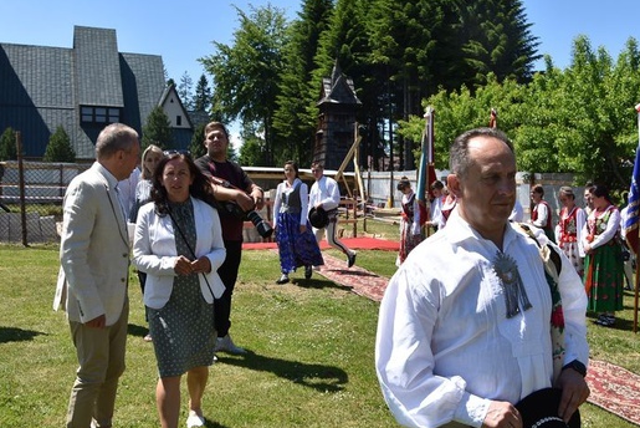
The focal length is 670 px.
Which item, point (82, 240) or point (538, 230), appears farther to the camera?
point (82, 240)

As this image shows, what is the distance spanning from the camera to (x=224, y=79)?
62.0 m

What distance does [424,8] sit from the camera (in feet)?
148

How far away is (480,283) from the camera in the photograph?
2.21 meters

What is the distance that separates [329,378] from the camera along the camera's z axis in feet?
20.7

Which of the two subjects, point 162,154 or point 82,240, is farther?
point 162,154

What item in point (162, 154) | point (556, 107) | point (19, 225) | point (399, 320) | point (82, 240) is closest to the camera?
point (399, 320)

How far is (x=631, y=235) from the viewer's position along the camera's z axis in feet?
30.0

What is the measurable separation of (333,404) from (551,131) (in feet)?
62.9

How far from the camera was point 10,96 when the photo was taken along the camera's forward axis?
48.3 meters

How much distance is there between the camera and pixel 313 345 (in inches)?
296

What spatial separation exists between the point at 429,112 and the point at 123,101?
139 feet

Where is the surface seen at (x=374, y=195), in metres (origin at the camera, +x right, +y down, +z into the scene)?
(2.74, -0.90, 33.36)

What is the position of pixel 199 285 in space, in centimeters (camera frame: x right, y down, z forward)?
(-79, 47, 448)

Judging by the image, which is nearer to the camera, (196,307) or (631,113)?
(196,307)

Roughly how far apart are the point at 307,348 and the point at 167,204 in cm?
331

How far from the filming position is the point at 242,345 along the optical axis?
7.46 m

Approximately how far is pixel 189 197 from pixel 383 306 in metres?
2.66

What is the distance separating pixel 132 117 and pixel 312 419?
163 ft

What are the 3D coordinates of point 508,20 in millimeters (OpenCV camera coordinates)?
(12324, -12601, 43280)

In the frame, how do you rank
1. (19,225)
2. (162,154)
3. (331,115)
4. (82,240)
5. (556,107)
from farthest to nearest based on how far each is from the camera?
(331,115) > (556,107) > (19,225) > (162,154) > (82,240)

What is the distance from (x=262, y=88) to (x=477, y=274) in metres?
61.7

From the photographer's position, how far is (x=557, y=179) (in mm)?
23179
